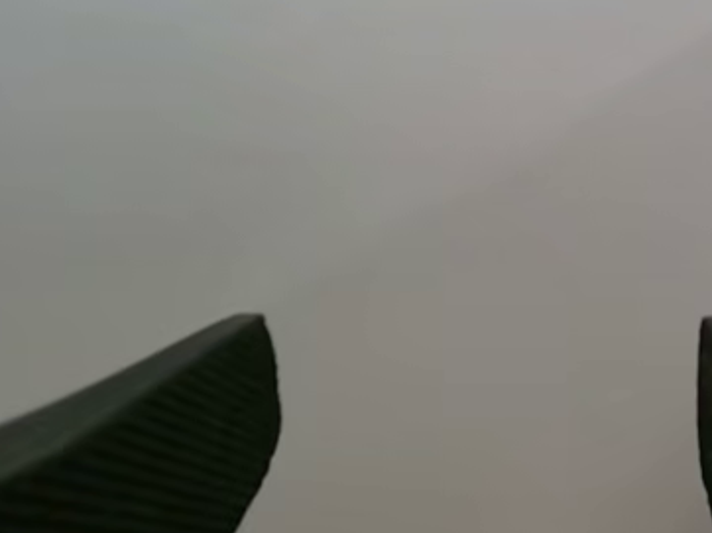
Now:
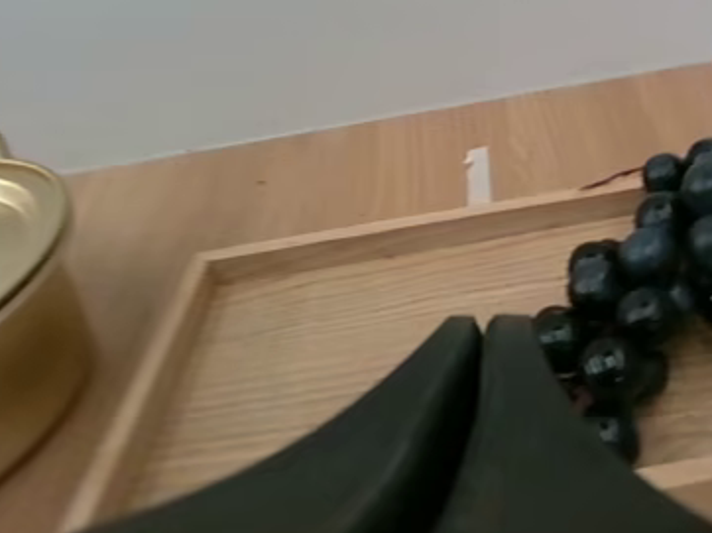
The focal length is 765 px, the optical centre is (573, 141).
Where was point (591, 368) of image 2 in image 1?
out of view
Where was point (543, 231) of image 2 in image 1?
out of view
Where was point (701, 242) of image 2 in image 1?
out of view
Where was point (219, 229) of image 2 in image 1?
out of view
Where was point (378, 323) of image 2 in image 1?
out of view
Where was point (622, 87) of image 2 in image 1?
out of view
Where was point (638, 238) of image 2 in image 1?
out of view
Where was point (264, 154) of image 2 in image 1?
out of view
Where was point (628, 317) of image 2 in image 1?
out of view
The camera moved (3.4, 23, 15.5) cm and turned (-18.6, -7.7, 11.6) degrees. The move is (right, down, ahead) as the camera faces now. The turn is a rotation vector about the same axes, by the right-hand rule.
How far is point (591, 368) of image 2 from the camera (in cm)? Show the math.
Match in image 1: out of view, so can't triangulate
Depth ~ 23.3 cm
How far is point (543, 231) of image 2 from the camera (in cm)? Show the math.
Match in image 1: out of view, so can't triangulate
Depth ~ 35.2 cm
